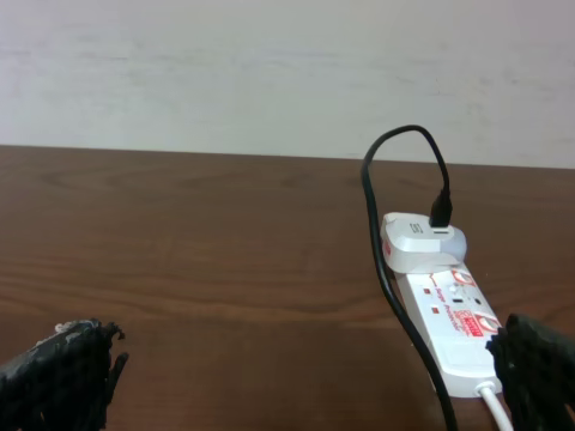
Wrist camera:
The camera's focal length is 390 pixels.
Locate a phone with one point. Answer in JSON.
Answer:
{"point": null}
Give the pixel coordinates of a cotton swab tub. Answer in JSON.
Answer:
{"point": null}
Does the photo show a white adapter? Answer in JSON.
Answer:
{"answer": true}
